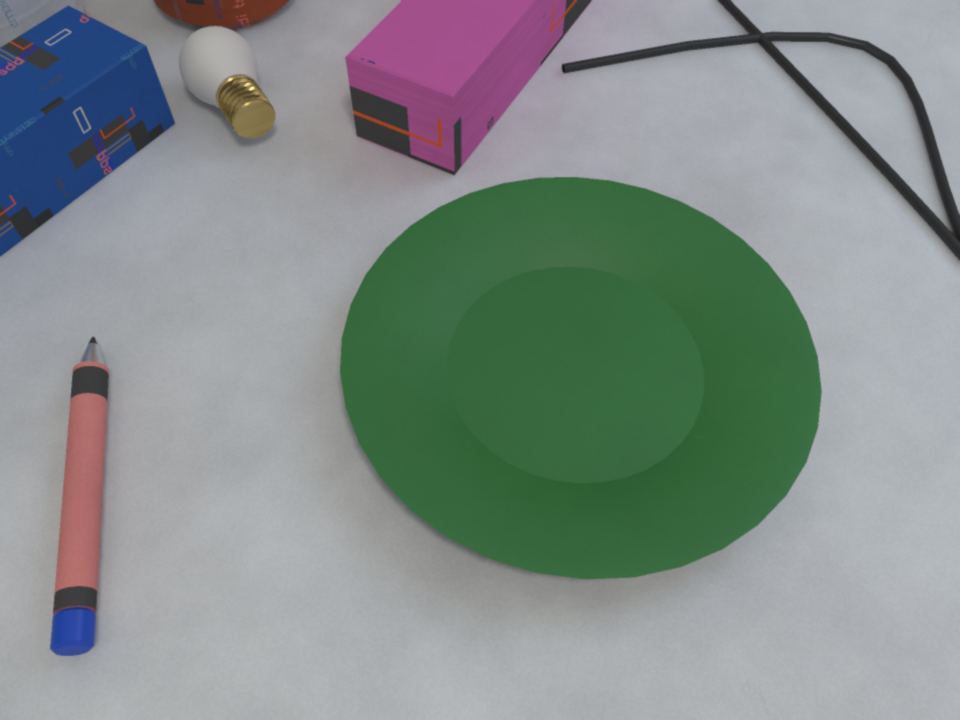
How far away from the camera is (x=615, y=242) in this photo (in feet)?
0.926

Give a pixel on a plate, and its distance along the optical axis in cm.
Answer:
(580, 378), 25.8 cm

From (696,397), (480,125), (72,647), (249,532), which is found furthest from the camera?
(480,125)

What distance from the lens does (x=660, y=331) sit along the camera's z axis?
269mm

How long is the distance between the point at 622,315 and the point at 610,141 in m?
0.087

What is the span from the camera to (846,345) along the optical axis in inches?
10.68

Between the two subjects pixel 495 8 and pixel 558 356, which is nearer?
pixel 558 356

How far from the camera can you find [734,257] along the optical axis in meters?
0.273

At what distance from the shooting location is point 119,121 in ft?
0.988

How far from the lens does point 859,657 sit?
0.217 meters

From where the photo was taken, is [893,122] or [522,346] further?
[893,122]

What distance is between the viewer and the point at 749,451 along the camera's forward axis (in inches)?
9.31

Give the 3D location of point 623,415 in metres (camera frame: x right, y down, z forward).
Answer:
(0.043, 0.017, 0.251)

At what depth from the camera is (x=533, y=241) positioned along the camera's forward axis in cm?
28.3

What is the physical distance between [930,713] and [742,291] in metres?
0.128

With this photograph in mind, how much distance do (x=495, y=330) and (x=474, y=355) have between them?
1.2 cm

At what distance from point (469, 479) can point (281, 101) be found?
186 millimetres

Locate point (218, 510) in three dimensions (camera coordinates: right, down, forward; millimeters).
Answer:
(-74, 43, 237)
